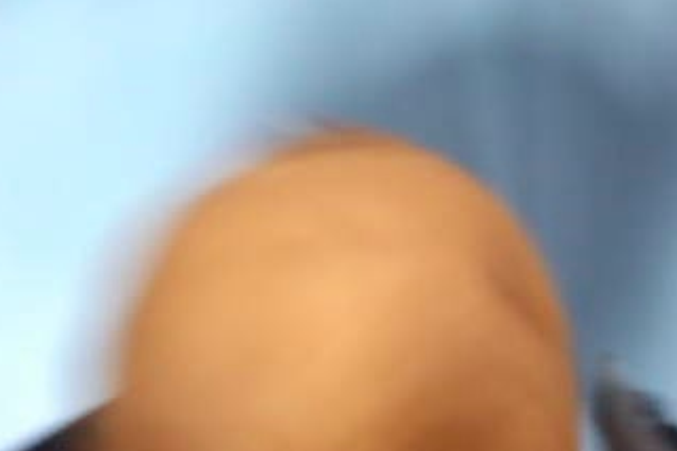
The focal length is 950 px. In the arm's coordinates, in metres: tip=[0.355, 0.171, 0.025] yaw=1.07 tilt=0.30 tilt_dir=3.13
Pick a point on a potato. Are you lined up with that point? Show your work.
Potato: pixel (337, 314)
Going straight down, the gripper lands at: (373, 409)
Offset right in the image ≈ 0.002 m
Offset up in the image ≈ 0.022 m
Image right, in the arm's axes = (cos(yaw), sin(yaw)) = (cos(1.07), sin(1.07)) = (0.480, 0.877)
Image up, in the arm's axes = (-sin(yaw), cos(yaw)) = (-0.877, 0.480)
Move = offset right × image right + offset up × image up = 0.002 × (0.480, 0.877) + 0.022 × (-0.877, 0.480) = (-0.018, 0.012) m
New position = tip + move = (0.355, 0.171) + (-0.018, 0.012) = (0.337, 0.183) m
Length of the move = √((-0.018)² + 0.012²) = 0.022 m
Lined up (within 0.02 m)? 0.022 ≥ 0.02, so no
